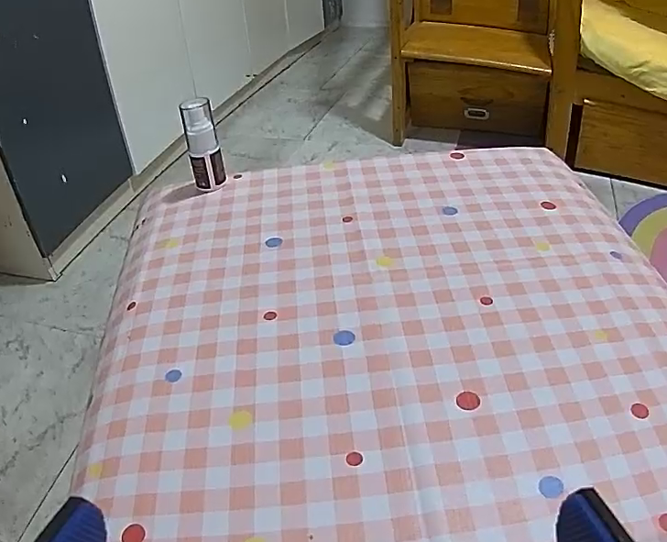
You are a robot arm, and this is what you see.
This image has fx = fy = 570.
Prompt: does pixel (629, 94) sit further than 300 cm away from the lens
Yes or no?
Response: No

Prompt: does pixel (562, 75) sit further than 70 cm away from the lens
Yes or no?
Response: Yes

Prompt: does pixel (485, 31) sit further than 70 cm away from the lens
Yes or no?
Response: Yes

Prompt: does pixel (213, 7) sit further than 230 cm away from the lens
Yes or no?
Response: No

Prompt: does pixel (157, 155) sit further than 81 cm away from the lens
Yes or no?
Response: Yes

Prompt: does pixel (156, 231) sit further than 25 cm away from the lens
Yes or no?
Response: Yes

